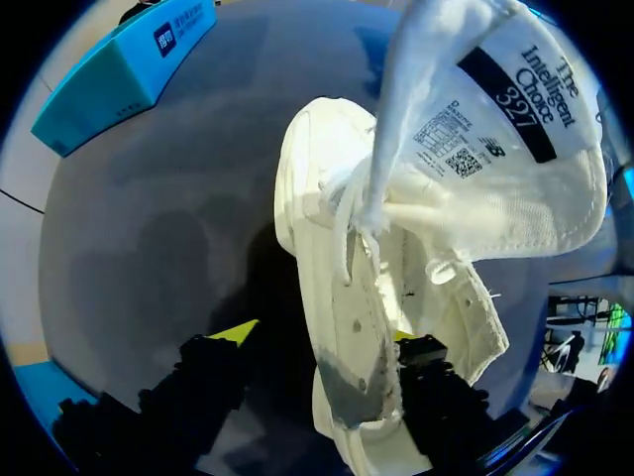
Input: Depth of pixel x=219, y=170 from the viewer? Report lengths in inches. Round it. Digits only.
Output: 7
Input: Depth of pixel x=199, y=318 from the viewer? Report lengths in inches. Round it. Digits only.
Output: 6
Input: Depth of pixel x=264, y=116 from the viewer? Report lengths in inches. Round it. Digits only.
Output: 7
Input: Depth of pixel x=255, y=142 from the viewer? Report lengths in inches. Round it. Digits only.
Output: 7
